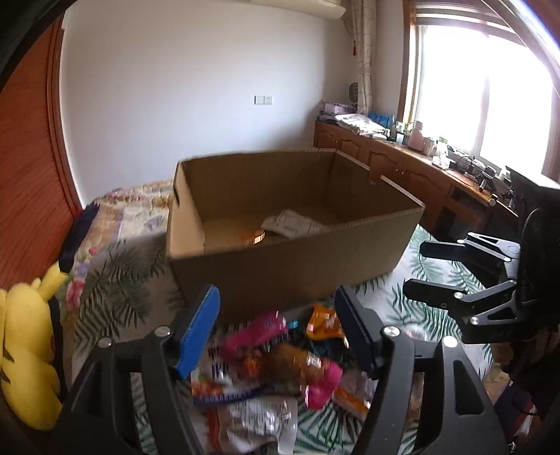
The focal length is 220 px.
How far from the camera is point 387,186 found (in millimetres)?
299

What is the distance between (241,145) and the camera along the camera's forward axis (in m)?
1.917

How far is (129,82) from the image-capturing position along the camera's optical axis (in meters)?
1.109

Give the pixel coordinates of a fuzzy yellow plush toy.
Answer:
(27, 354)

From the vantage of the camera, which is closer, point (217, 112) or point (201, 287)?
point (201, 287)

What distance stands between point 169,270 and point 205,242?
8.0 cm

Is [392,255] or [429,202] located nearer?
[392,255]

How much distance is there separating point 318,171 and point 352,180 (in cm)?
7.7

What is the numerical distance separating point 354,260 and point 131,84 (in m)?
2.014

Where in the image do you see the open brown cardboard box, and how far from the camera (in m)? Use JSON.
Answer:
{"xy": [294, 259], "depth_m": 0.188}

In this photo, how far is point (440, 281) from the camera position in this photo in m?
0.293

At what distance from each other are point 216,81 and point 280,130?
80.8cm

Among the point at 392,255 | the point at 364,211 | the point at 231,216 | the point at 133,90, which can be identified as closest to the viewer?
the point at 392,255

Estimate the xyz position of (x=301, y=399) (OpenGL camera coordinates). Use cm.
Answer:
(2.3, -16.4, -16.4)

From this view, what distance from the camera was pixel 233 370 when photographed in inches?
6.87

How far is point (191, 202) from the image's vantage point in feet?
1.117

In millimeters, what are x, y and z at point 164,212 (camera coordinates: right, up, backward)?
(-507, 89, -861)

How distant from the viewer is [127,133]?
1.371m

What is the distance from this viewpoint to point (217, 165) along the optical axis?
1.111 ft
